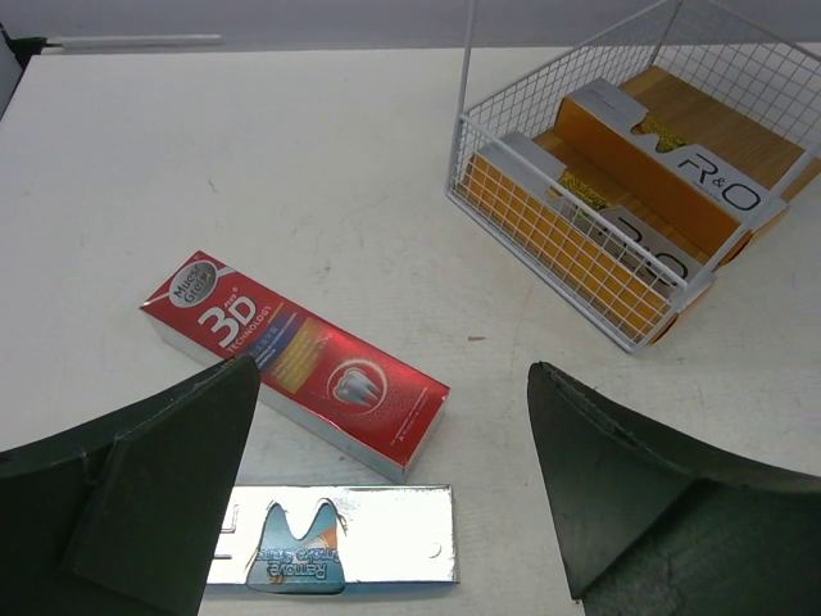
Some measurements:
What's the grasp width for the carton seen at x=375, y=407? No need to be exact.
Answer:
6 cm
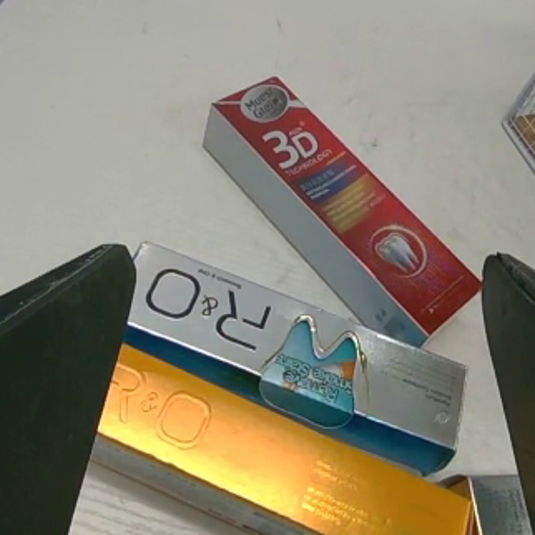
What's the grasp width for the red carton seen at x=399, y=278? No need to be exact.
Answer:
6 cm
